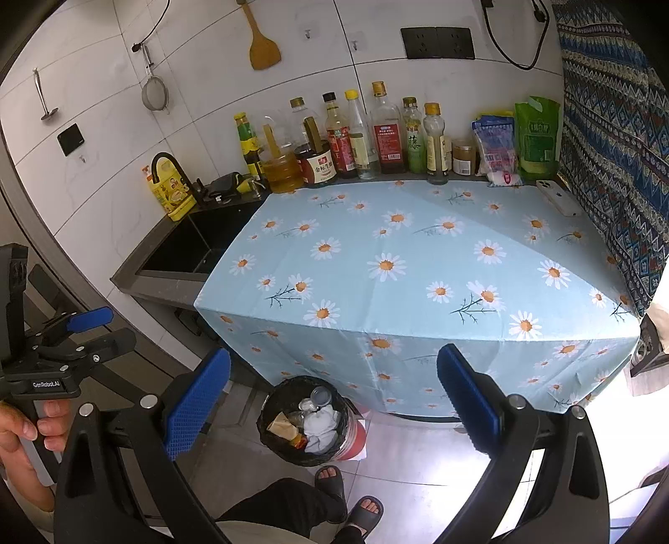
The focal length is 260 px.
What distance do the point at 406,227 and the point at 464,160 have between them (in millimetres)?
278

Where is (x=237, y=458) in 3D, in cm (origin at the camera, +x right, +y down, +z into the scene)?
(-47.0, 90.1, 98.5)

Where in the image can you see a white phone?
(558, 197)

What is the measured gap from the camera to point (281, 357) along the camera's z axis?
1.893 ft

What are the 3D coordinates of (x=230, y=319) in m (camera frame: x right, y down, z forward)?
(-0.198, 0.082, 0.474)

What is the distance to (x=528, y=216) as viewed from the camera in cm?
41.2

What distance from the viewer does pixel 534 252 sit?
35.1cm

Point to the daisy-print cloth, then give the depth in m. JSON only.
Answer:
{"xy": [418, 268], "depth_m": 0.403}

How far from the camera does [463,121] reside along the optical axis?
51.1 centimetres

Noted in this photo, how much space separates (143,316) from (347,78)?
1050 millimetres

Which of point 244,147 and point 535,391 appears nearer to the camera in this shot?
point 535,391

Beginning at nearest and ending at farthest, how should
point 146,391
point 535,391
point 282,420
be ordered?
point 535,391 → point 282,420 → point 146,391

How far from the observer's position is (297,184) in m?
0.72

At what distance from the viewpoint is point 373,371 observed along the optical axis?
45.5cm

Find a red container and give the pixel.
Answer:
(356, 433)

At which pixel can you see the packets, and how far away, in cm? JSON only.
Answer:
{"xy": [498, 148], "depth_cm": 46.7}

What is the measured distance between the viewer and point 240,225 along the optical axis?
2.765ft

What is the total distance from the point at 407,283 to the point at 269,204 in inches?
19.01

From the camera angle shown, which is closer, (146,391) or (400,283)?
(400,283)

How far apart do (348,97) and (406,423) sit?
1.20 meters

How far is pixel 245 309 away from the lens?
44.1 centimetres
